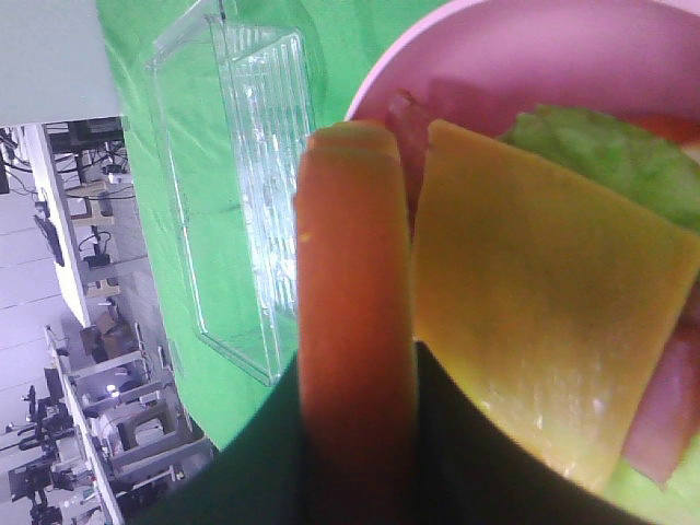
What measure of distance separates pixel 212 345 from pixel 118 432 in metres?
3.775

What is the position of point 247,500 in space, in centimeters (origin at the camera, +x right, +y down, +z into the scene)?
(-1.2, 3.1, 6.5)

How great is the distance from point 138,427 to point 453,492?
410.2cm

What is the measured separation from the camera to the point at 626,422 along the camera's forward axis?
0.136 m

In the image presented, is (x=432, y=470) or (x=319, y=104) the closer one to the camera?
(x=432, y=470)

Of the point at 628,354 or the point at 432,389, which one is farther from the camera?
the point at 628,354

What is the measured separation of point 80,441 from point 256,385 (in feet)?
13.380

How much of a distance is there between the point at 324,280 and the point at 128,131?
25.42 inches

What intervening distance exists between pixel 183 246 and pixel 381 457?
0.328 metres

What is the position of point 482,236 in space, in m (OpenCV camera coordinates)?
(0.038, -0.002, 0.158)

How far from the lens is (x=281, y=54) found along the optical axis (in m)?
0.297

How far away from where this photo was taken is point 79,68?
66.1 cm

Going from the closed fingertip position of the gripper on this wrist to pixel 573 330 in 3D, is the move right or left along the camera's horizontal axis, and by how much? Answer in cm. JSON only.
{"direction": "right", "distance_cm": 5.7}

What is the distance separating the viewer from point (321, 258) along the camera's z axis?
0.082m

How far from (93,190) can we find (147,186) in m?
4.684

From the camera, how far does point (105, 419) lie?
12.276 ft

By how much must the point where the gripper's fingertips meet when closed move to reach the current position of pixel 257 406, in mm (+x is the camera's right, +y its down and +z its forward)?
(-80, 111, 356)

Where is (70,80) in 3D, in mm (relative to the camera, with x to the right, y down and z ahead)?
(-335, -195, 663)

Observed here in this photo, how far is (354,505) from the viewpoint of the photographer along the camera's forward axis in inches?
3.11

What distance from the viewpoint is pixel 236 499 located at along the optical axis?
66mm

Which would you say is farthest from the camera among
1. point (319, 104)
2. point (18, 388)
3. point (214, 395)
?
point (18, 388)

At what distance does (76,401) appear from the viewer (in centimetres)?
404.0

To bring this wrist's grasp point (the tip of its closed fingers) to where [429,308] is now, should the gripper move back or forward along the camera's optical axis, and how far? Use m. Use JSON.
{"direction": "forward", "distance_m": 0.057}

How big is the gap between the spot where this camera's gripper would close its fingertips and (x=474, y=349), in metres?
0.060

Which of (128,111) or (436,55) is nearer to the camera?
(436,55)

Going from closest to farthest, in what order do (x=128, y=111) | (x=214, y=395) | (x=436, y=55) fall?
(x=436, y=55)
(x=214, y=395)
(x=128, y=111)

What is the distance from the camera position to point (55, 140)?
2.790 metres
